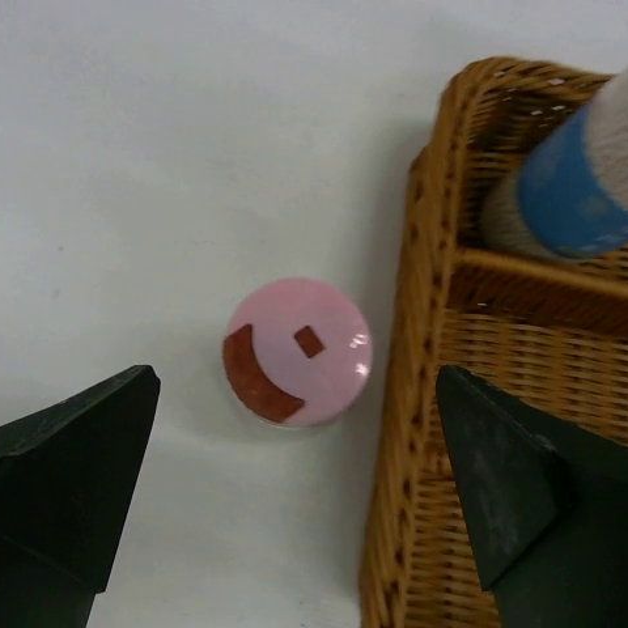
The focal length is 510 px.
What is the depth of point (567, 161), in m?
0.198
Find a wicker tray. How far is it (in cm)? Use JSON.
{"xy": [601, 343], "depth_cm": 27.1}
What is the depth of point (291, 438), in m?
0.257
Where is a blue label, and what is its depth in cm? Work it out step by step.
Position in the image: (565, 208)
Opposite edges: (543, 144), (614, 247)
Apparent size = sqrt((614 - 543)^2 + (247 - 144)^2) = 125 px
Physical size ≈ 5.3 cm
Distance = focal length * physical size / apparent size = 510 * 5.3 / 125 = 21.6 cm
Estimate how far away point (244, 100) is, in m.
0.290
